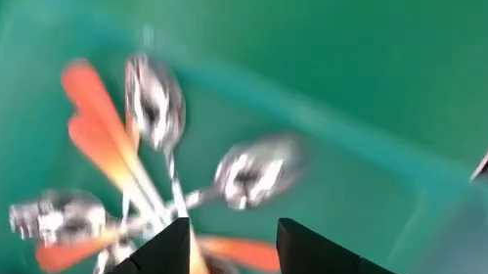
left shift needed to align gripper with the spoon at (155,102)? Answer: yes
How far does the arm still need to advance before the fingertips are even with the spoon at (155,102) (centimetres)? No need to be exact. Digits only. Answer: 9
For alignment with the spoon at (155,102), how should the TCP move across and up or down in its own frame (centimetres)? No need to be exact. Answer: 4 to the left, 3 up
